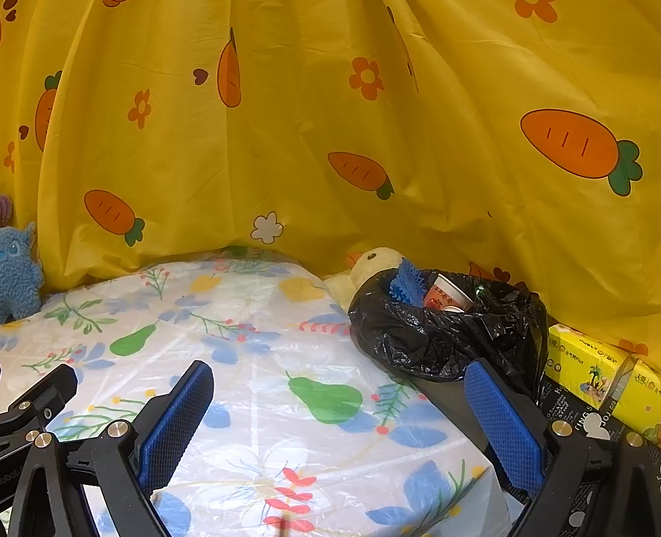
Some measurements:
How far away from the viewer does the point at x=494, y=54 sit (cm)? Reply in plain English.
The range from the camera to the point at x=494, y=54 is 29.0 cm.

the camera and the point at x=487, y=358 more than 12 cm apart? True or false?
true

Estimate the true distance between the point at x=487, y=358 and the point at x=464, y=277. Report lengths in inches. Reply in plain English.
Going straight from the point at x=487, y=358 to the point at x=464, y=277 covers 9.4 in.

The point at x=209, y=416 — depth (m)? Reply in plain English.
The camera sees the point at x=209, y=416 at a depth of 0.259 m.

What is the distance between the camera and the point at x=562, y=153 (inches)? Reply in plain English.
The depth of the point at x=562, y=153 is 10.9 in.

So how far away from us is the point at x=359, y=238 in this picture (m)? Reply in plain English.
The point at x=359, y=238 is at a depth of 0.736 m.

